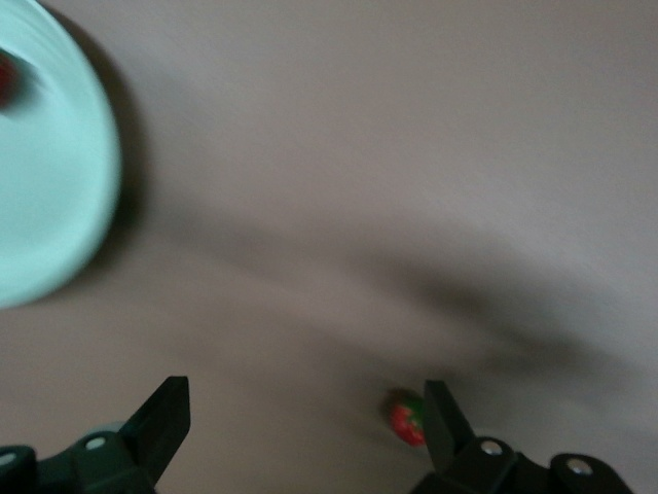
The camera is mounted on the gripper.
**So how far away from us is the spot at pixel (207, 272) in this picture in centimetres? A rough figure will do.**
27 cm.

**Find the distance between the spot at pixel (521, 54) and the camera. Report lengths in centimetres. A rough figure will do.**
25 cm.

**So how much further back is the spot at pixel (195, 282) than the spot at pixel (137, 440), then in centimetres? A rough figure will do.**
16 cm.

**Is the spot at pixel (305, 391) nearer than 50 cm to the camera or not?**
Yes.

